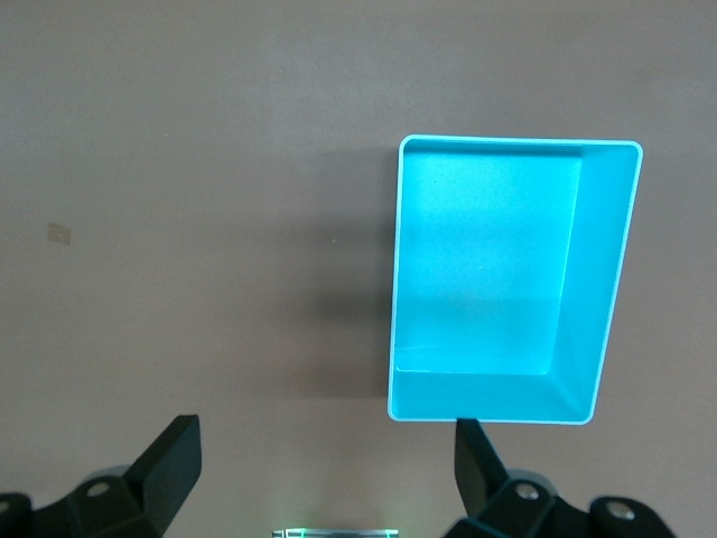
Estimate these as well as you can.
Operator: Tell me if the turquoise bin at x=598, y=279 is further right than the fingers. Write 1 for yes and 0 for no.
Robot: 1
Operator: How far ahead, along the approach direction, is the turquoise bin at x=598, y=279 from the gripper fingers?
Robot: 325 millimetres.
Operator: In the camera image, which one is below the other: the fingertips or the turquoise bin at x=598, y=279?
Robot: The fingertips.
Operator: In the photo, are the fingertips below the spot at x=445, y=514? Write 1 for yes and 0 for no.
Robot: 0.
